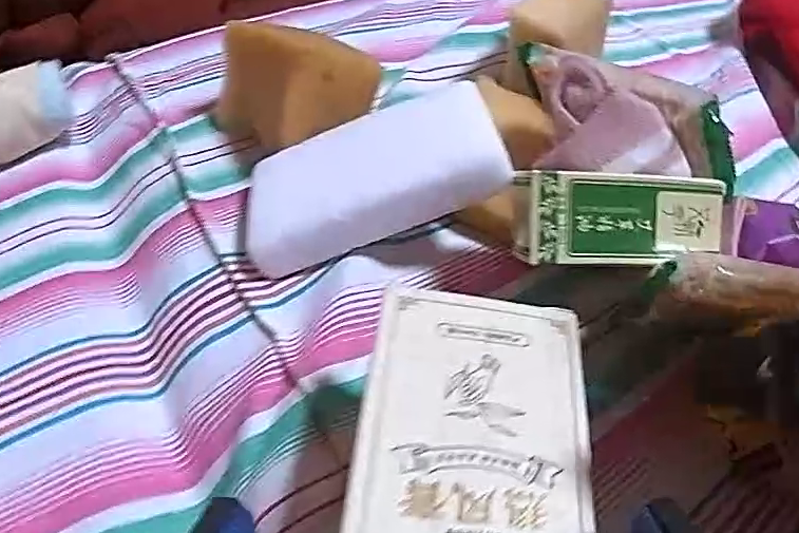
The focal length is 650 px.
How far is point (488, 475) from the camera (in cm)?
12.8
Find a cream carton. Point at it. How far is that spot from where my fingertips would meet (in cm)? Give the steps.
Where the fingertips would meet: at (441, 499), depth ≈ 13.1 cm
Cream carton: at (469, 502), depth ≈ 12.4 cm
Ahead = object depth − fingertip depth = 12.4 − 13.1 = -0.7 cm
Right of the fingertips ≈ 0.5 cm
Down from the fingertips ≈ -0.1 cm
Straight-line distance = √(ahead² + right² + down²) = √((-0.7)² + 0.5² + (-0.1)²) = 0.9 cm
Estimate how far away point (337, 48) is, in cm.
24.8
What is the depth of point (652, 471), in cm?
19.6
